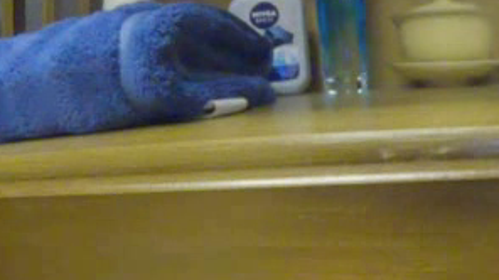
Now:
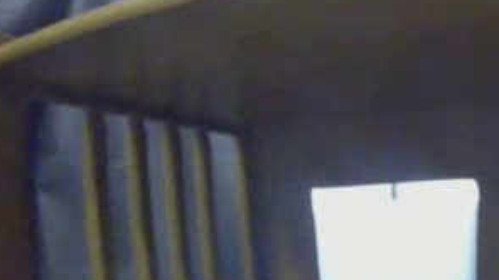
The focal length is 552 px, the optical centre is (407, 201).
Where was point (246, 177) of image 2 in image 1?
out of view
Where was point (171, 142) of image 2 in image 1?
out of view
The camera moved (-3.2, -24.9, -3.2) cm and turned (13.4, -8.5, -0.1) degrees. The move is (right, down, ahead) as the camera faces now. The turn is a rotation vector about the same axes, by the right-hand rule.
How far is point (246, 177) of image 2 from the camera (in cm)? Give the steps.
Match in image 1: out of view, so can't triangulate
Estimated depth ≈ 54.9 cm
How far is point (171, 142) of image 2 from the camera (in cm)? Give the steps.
Match in image 1: out of view, so can't triangulate
Estimated depth ≈ 42.3 cm
